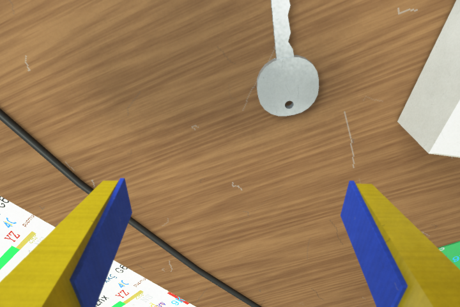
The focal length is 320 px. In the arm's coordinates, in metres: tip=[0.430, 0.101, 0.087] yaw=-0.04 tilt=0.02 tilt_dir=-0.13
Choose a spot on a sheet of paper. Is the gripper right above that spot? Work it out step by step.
Sheet of paper: pixel (10, 238)
Going straight down, the gripper lands at: (232, 100)
Offset right in the image ≈ -0.138 m
Offset up in the image ≈ -0.093 m
Image right, in the arm's axes = (cos(yaw), sin(yaw)) = (cos(-0.04), sin(-0.04)) = (0.999, -0.040)
Image up, in the arm's axes = (-sin(yaw), cos(yaw)) = (0.040, 0.999)
Move = offset right · image right + offset up · image up = -0.138 · (0.999, -0.040) + (-0.093) · (0.040, 0.999) = (-0.142, -0.087) m
Goal = tip + move = (0.430, 0.101) + (-0.142, -0.087) = (0.288, 0.014) m
Length of the move = √((-0.142)² + (-0.087)²) = 0.167 m
Lined up (within 0.02 m)? 0.167 ≥ 0.02, so no
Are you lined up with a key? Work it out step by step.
Key: pixel (286, 71)
Going straight down, the gripper lands at: (232, 100)
Offset right in the image ≈ 0.023 m
Offset up in the image ≈ 0.015 m
Image right, in the arm's axes = (cos(yaw), sin(yaw)) = (cos(-0.04), sin(-0.04)) = (0.999, -0.040)
Image up, in the arm's axes = (-sin(yaw), cos(yaw)) = (0.040, 0.999)
Move = offset right · image right + offset up · image up = 0.023 · (0.999, -0.040) + 0.015 · (0.040, 0.999) = (0.024, 0.014) m
Goal = tip + move = (0.430, 0.101) + (0.024, 0.014) = (0.454, 0.115) m
Length of the move = √(0.024² + 0.014²) = 0.028 m
Lined up (within 0.02 m)? 0.028 ≥ 0.02, so no
